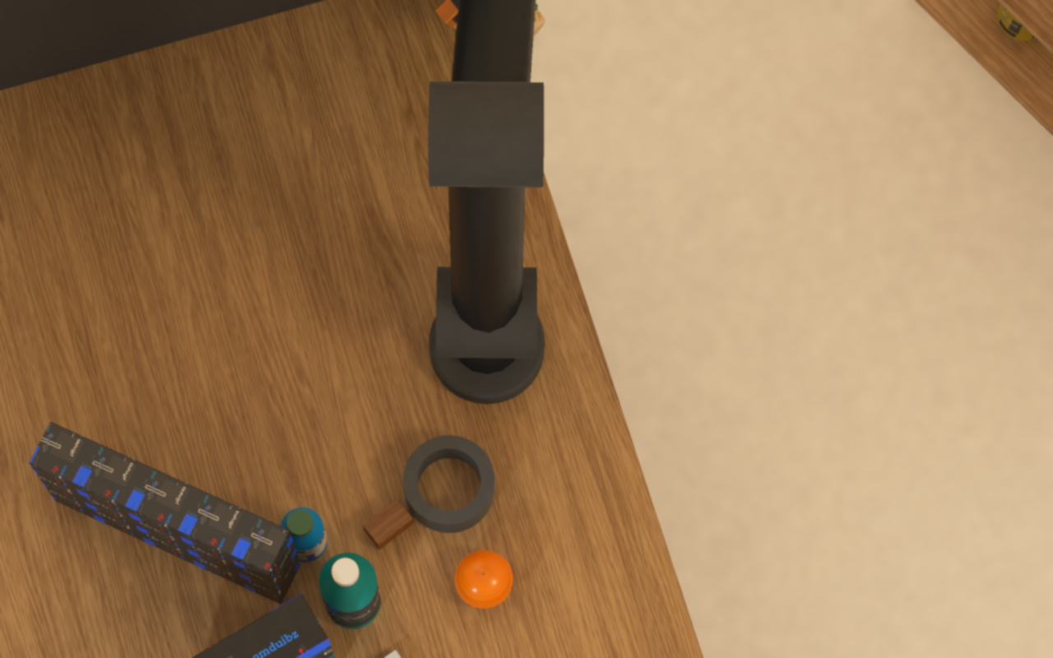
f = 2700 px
The bottle at pixel column 306, row 533 is at a depth of 3.12 m.
Of the block at pixel column 387, row 524 and the point at column 695, row 307, the camera is farther from the point at column 695, row 307.
Of the point at column 469, row 379 and the point at column 872, row 81, the shallower in depth is the point at column 469, row 379.
The photo places the box at pixel column 166, row 512 at a depth of 3.04 m.
